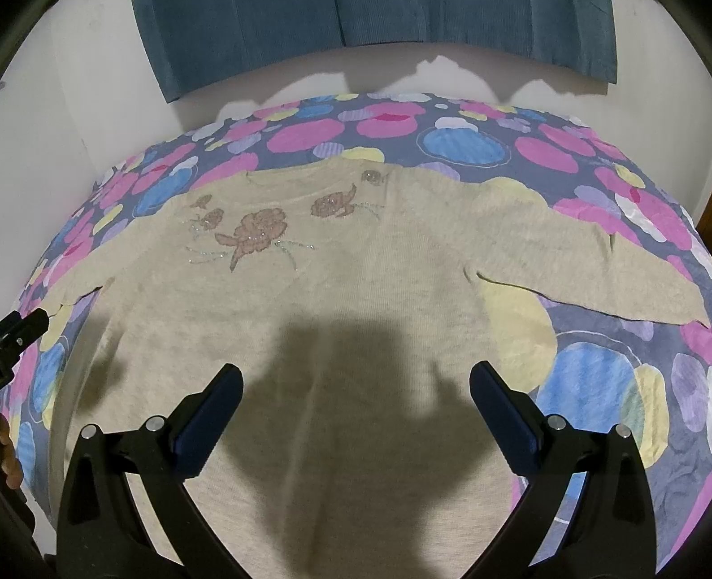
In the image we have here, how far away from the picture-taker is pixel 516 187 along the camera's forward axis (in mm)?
274

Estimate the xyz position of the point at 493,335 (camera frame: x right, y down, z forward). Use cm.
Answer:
(8.9, 2.9, 16.2)

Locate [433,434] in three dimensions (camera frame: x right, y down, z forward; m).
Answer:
(0.041, 0.077, 0.128)

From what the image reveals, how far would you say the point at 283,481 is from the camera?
11.9 cm

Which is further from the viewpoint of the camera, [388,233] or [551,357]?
[388,233]

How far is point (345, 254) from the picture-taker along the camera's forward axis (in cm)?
22.9

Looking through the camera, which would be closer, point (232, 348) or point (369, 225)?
point (232, 348)

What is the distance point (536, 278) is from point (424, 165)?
0.210 m

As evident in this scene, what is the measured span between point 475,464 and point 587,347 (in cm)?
11.6

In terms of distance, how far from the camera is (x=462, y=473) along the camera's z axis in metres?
0.111

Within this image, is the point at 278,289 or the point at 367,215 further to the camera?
the point at 367,215

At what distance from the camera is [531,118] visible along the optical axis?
46.6 cm

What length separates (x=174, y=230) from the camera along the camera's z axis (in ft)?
1.020

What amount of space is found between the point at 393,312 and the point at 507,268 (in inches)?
3.94

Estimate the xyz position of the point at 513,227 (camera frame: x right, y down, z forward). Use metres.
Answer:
(0.149, -0.059, 0.229)

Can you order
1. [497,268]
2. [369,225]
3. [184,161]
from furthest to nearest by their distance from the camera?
[184,161] > [369,225] > [497,268]

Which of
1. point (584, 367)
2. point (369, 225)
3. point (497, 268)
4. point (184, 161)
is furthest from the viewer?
point (184, 161)

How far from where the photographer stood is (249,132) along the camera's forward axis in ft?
1.693

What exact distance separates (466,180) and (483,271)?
15.2 cm

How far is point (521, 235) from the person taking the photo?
0.720 ft

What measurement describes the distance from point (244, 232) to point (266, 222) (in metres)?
0.026

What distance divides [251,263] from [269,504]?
0.196 m

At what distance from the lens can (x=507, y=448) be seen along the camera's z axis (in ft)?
0.223
